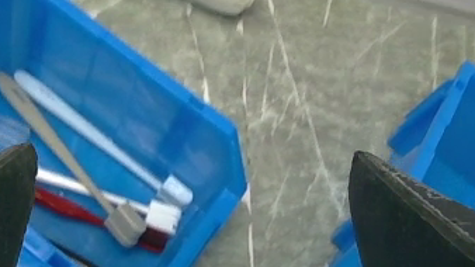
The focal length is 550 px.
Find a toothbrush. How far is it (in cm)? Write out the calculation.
Pixel: (173, 190)
Edge pixels: (14, 77), (190, 202)
Size in pixels = √((190 - 14)² + (202 - 77)²) = 216 px
Physical size ≈ 18.3 cm
Distance = focal length · physical size / size in pixels = 550 · 18.3 / 216 = 46.6 cm
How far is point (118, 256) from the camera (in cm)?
41.9
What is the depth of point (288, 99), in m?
0.563
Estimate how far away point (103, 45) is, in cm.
39.2
